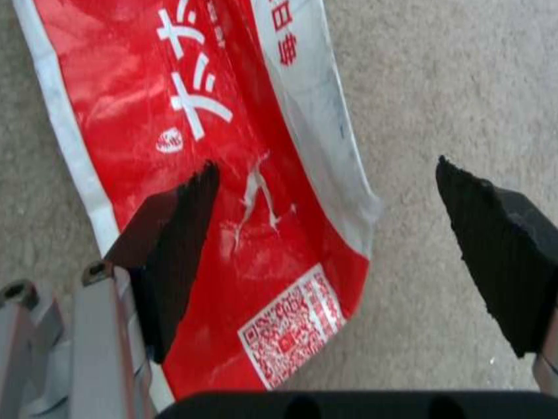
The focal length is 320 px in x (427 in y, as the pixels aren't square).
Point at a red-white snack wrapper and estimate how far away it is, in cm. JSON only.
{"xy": [183, 55], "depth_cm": 12.4}
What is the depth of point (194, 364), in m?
0.116
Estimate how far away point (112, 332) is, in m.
0.062
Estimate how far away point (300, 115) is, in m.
0.103
